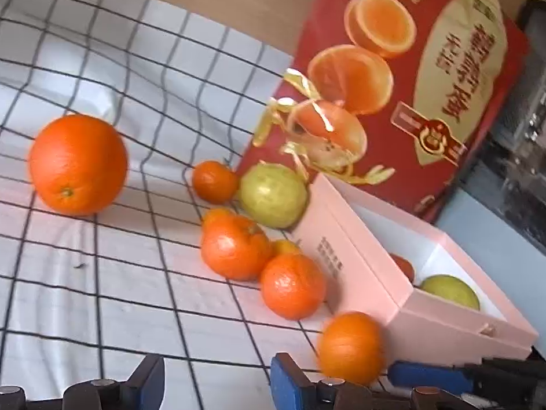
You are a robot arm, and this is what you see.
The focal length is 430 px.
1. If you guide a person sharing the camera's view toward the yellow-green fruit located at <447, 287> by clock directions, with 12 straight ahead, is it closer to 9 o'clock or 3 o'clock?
3 o'clock
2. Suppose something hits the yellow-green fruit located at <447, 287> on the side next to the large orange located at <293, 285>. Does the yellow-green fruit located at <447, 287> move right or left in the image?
right
